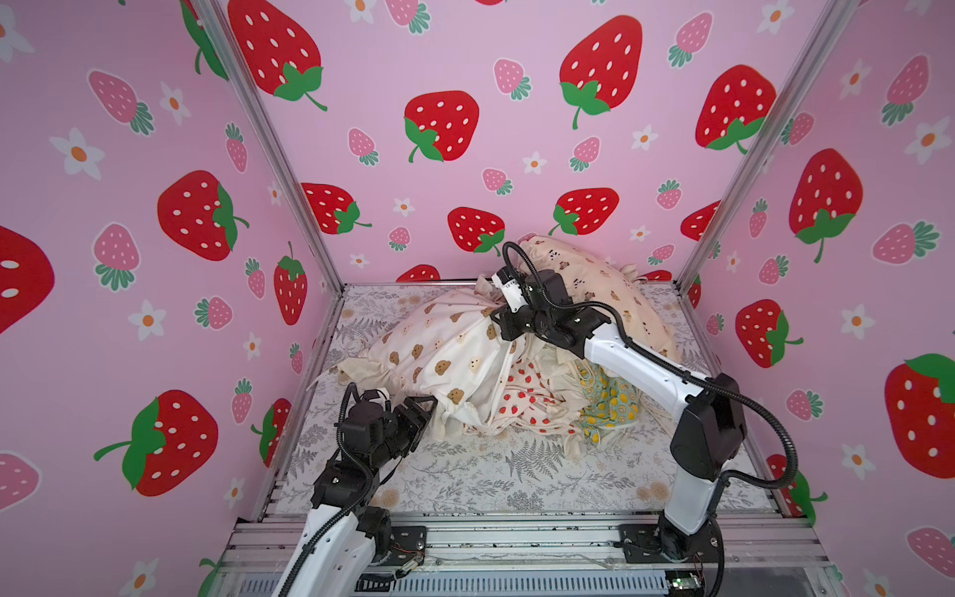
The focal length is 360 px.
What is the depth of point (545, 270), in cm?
68.3
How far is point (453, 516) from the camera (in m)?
0.822
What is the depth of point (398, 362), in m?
0.940
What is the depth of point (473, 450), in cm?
88.6
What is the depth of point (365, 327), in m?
1.134
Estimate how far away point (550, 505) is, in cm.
81.3
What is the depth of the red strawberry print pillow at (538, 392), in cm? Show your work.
True size ≈ 19.7 cm
Edge pixels: (534, 432), (541, 352)
Size in pixels = √((541 − 534)² + (432 − 352)²) = 80 px
Distance = focal length × true size / size in pixels = 360 × 19.7 / 80 = 88.7 cm
